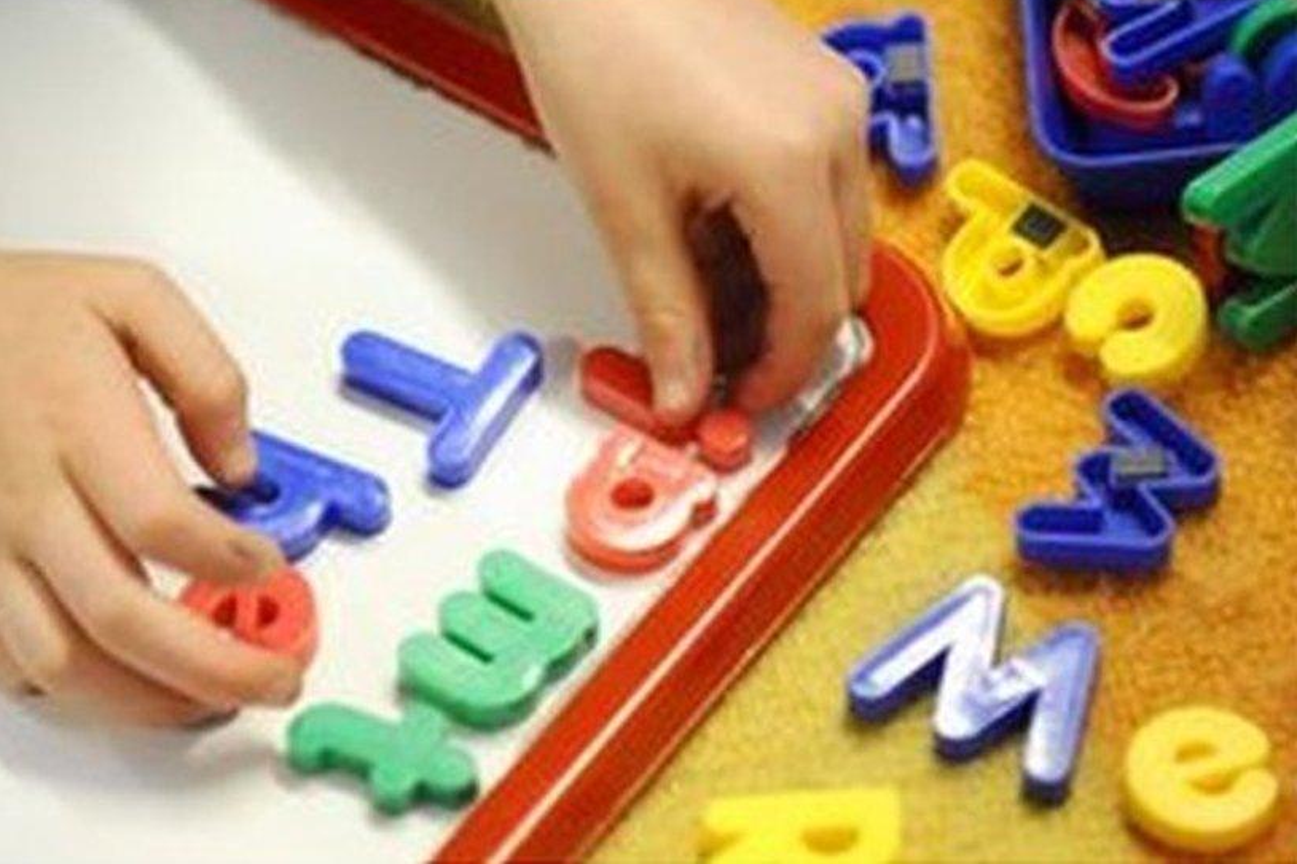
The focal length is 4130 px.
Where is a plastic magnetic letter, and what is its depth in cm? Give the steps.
Position in the image: (985, 684)
Opposite edges: (880, 646), (1084, 719)
Size in pixels = sqrt((1084 - 880)^2 + (719 - 646)^2) = 217 px
Real size: about 3.7 cm
Distance from the camera = focal length * real size / size in pixels = 4130 * 3.7 / 217 = 70.4 cm
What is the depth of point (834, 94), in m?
0.731
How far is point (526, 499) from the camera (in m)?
0.741
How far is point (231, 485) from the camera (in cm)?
73.0
